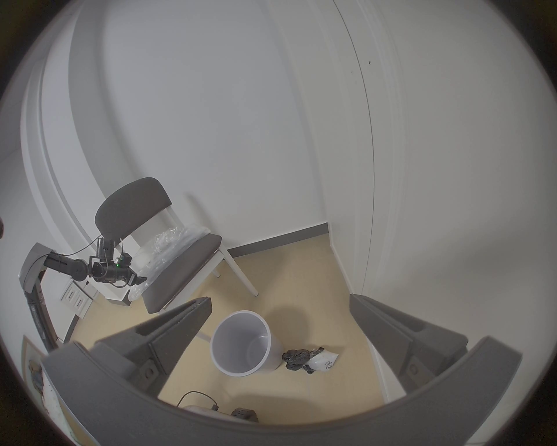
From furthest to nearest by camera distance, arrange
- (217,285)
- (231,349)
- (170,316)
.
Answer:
(217,285) > (231,349) > (170,316)

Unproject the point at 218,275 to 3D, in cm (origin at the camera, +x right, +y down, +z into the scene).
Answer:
(-43.5, 37.1, 100.1)

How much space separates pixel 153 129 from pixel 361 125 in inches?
39.25

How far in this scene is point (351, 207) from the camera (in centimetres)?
34.9

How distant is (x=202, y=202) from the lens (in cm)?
86.6

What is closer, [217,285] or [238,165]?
[238,165]

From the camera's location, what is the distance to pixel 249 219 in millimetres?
952

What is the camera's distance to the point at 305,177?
32.21 inches

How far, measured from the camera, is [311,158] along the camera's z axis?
2.490 feet

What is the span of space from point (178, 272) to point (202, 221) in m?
0.538

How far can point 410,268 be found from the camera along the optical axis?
0.546 ft

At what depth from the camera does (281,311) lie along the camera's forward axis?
690mm

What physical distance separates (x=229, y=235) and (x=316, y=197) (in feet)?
2.096

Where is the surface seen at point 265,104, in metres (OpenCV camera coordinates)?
(-0.064, -0.567, 0.601)

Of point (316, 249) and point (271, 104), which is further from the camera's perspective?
point (316, 249)

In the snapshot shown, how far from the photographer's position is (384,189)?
0.193 meters

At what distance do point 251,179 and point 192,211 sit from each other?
456 millimetres

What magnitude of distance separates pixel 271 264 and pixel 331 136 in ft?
2.699

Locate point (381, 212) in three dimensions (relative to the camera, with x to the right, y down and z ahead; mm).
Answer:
(171, -18, 220)

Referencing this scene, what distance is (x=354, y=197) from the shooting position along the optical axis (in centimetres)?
31.4

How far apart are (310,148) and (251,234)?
653mm

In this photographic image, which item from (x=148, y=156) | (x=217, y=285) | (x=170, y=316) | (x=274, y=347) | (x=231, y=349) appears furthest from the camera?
(x=217, y=285)
